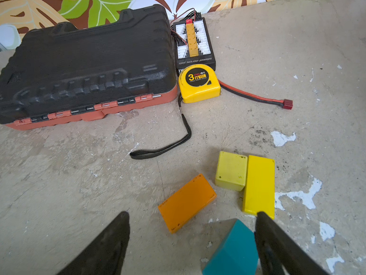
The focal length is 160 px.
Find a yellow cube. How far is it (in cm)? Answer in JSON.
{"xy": [231, 170], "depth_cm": 16.3}
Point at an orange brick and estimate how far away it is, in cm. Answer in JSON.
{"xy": [187, 203], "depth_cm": 16.7}
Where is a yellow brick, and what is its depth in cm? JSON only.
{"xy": [259, 184], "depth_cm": 16.7}
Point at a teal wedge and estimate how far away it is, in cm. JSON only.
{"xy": [234, 249], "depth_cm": 13.7}
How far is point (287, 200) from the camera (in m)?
0.171
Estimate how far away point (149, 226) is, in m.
0.174
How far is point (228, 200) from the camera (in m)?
0.178
